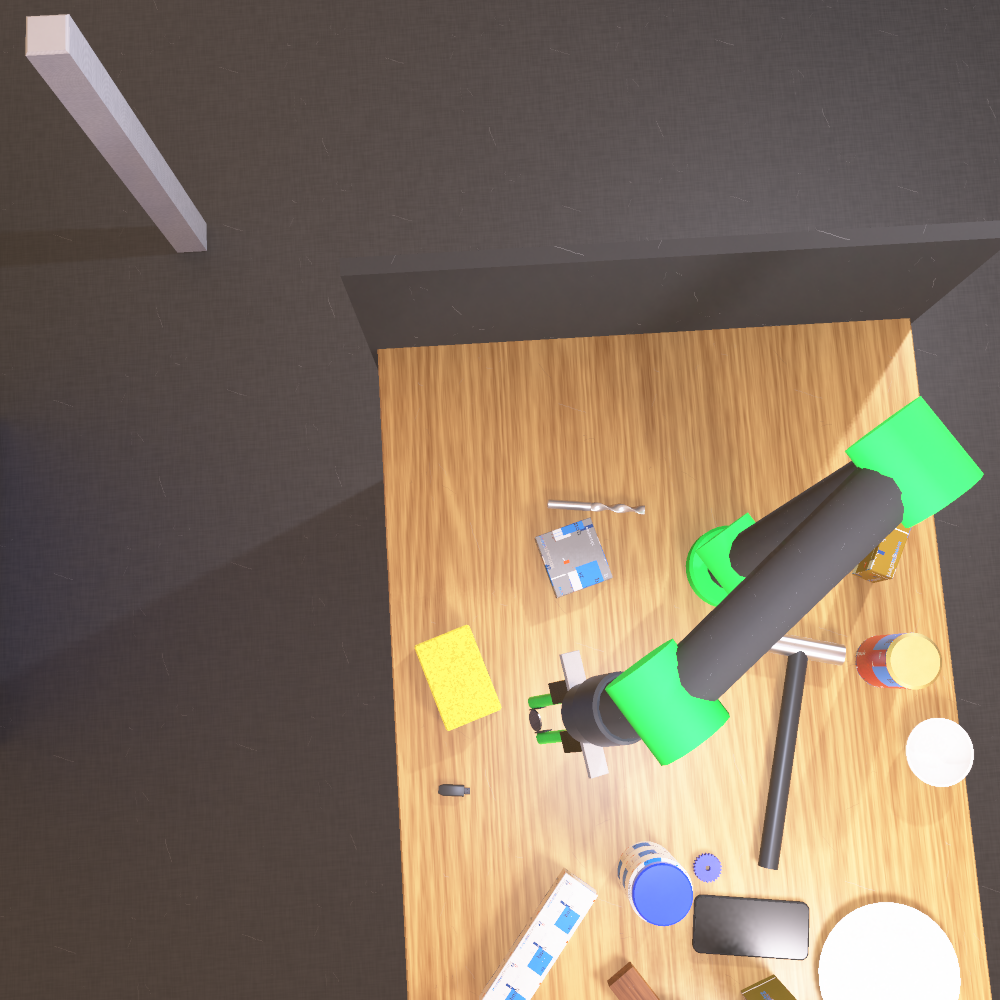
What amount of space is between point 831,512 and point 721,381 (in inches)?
20.81

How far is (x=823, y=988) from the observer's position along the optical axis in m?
1.348

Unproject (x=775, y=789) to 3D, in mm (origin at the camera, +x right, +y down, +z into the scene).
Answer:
(340, 357, 1376)

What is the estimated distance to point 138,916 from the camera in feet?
7.406

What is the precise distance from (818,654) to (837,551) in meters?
0.468

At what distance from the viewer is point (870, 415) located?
1.470 m

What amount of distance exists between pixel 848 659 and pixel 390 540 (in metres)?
0.606

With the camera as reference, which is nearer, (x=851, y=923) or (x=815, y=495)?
(x=815, y=495)

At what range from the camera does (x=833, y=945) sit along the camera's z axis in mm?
1358

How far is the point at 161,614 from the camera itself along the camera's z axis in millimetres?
2348

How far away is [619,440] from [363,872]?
1.242 m

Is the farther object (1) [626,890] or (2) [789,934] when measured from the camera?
(2) [789,934]

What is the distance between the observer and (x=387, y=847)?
2.279 m

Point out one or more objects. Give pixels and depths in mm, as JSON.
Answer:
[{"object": "jar", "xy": [654, 883], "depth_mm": 1241}, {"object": "sponge", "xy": [457, 677], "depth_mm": 1382}]

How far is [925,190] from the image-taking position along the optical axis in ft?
8.176

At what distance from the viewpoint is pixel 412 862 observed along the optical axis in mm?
1385

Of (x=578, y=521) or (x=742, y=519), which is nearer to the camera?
(x=742, y=519)

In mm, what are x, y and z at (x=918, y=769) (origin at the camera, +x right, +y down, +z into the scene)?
(523, 337, 1392)
